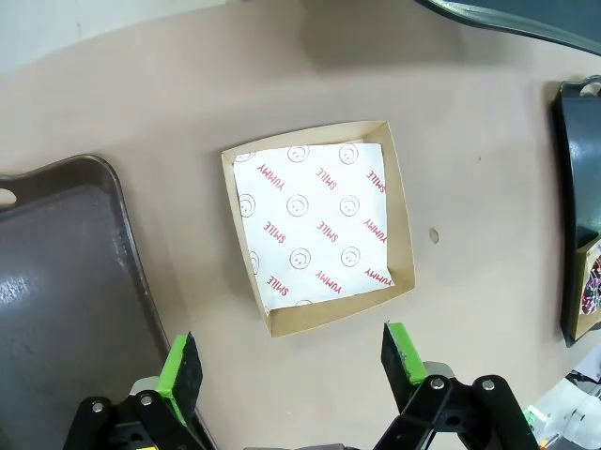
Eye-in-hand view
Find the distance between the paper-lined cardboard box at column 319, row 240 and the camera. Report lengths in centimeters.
Close to 27.9 cm.

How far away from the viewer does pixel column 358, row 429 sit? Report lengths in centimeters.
Pixel column 358, row 429 sits about 31.9 cm away.

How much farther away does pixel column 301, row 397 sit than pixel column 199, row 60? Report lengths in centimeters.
The gap is 5.8 cm.

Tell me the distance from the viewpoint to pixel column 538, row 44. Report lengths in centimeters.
Roughly 32.6 cm from the viewpoint.

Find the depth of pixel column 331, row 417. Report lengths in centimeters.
It's 30.9 cm away.

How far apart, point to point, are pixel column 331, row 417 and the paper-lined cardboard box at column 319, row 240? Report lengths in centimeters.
It's about 18.6 cm.

